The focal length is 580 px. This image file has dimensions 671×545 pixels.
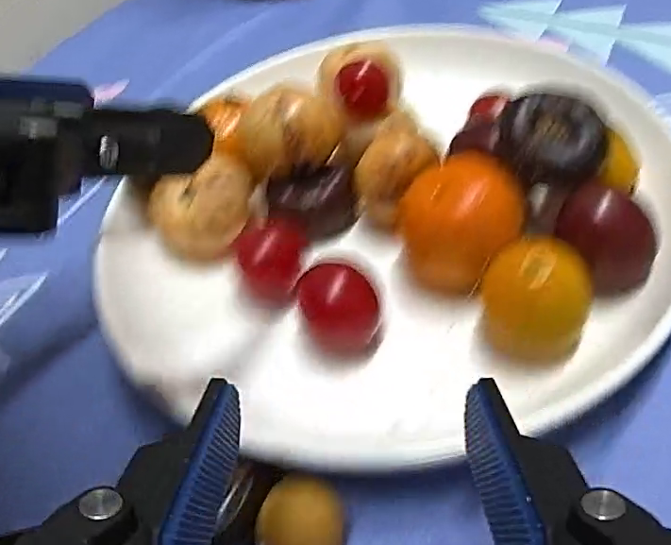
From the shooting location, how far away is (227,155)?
25.5cm

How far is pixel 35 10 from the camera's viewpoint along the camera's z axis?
1.19 m

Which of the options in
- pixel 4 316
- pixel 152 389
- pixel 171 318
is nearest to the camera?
pixel 152 389

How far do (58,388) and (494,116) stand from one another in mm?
230

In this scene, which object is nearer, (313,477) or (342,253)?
(313,477)

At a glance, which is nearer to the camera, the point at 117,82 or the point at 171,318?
the point at 171,318

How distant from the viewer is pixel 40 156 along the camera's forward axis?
0.282ft

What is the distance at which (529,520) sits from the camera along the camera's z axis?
0.251 ft

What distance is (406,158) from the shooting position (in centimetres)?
22.2

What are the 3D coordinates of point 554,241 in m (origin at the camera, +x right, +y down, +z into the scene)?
(0.077, -0.011, 0.194)

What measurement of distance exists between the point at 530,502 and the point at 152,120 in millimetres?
117

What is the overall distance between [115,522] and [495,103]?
9.34 inches

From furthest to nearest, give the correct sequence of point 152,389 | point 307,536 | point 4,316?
point 4,316
point 152,389
point 307,536

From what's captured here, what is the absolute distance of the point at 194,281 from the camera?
0.814 ft

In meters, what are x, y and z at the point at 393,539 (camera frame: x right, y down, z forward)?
(0.017, 0.083, 0.166)

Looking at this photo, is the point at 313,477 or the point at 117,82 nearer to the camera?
the point at 313,477

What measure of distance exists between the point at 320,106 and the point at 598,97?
0.452 feet

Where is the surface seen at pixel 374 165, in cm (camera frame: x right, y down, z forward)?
(1.5, -4.2, 22.6)

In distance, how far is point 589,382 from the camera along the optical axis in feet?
0.51

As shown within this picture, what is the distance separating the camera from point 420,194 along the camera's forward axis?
20.4 centimetres

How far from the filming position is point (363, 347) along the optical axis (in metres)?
0.21

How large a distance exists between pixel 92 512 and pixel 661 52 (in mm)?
400

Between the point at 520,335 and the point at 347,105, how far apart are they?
0.421ft
